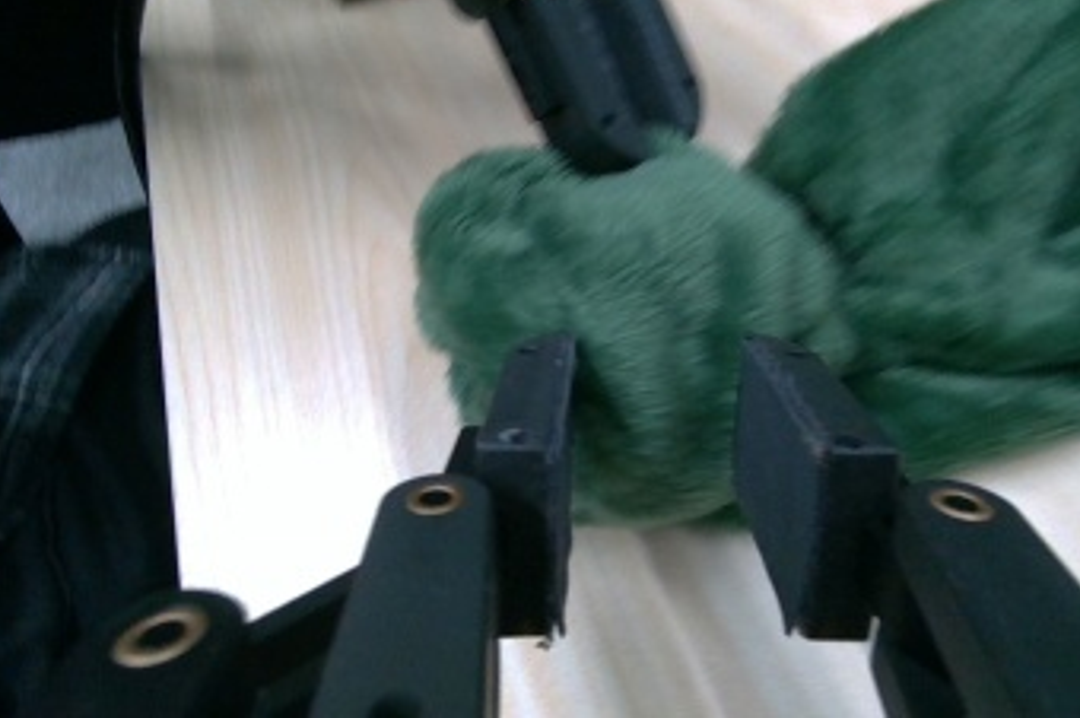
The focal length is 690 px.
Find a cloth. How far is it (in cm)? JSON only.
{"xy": [995, 246], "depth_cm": 14.3}
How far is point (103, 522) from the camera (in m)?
0.252
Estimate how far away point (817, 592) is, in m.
0.075
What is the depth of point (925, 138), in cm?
14.4
